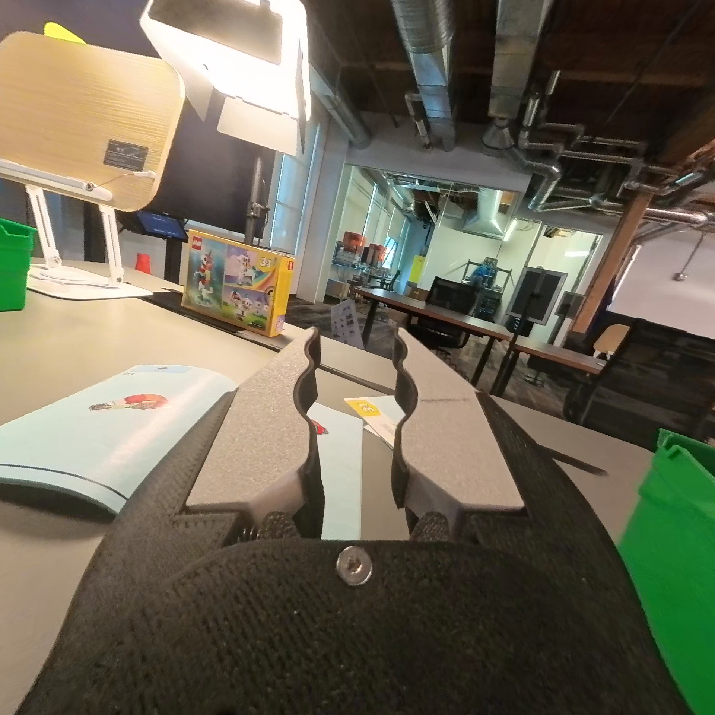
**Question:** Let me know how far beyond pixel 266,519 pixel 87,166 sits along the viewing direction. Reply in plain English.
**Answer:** How much farther pixel 87,166 is than pixel 266,519 from the camera: 16.2 in.

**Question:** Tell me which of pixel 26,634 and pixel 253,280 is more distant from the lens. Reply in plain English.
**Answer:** For pixel 26,634 versus pixel 253,280, the deeper object is pixel 253,280.

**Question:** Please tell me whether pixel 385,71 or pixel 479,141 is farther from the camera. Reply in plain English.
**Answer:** Of the two, pixel 385,71 and pixel 479,141, the farther is pixel 479,141.

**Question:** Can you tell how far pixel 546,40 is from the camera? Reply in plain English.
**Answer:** In this image, the depth of pixel 546,40 is roughly 111.0 in.

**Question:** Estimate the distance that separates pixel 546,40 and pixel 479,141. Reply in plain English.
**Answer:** The 3D distance between pixel 546,40 and pixel 479,141 comes to 56.3 in.

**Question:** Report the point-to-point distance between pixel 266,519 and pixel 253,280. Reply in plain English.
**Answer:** distance from pixel 266,519 to pixel 253,280 is roughly 20.0 in

